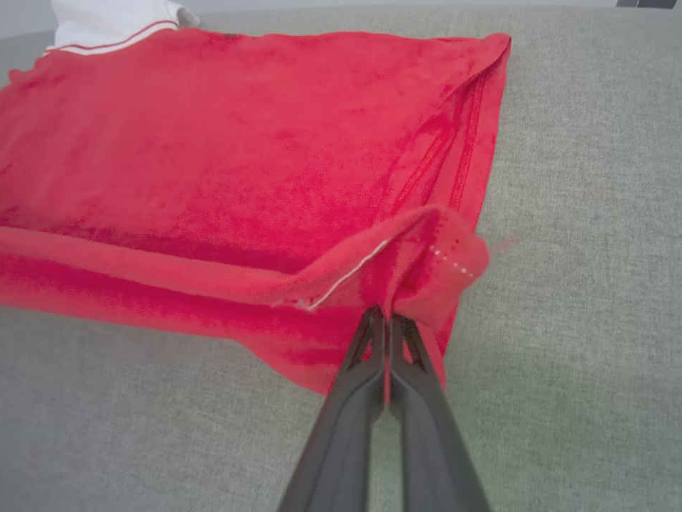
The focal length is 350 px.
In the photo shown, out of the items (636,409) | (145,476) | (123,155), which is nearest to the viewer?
(636,409)

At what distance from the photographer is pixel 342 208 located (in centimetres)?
19.7

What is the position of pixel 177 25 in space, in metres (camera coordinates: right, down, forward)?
(-0.139, -0.196, 0.309)

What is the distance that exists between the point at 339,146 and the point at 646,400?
0.200 meters

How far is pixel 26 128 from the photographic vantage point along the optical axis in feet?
0.980

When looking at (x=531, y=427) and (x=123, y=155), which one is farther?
(x=123, y=155)

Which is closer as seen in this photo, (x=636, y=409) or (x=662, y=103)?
(x=636, y=409)

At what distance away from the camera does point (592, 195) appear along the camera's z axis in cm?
16.9

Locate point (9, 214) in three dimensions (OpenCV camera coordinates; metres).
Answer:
(-0.227, -0.029, 0.258)

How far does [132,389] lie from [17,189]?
0.183 metres

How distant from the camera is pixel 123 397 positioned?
196 mm

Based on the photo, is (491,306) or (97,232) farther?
(97,232)

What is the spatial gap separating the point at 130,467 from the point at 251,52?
0.909 feet

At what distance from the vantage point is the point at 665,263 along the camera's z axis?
149mm

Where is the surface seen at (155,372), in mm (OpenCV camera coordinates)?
(-97, 62, 195)

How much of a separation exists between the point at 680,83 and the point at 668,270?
0.135 m

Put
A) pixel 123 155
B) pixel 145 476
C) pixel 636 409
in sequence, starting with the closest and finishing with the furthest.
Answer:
1. pixel 636 409
2. pixel 145 476
3. pixel 123 155

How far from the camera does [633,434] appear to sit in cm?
13.0

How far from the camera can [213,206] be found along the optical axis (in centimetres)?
21.8

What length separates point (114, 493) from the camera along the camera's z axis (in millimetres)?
184

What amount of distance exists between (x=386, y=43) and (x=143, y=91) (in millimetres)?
186

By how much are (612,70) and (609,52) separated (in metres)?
0.019

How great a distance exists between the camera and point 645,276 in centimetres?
14.9
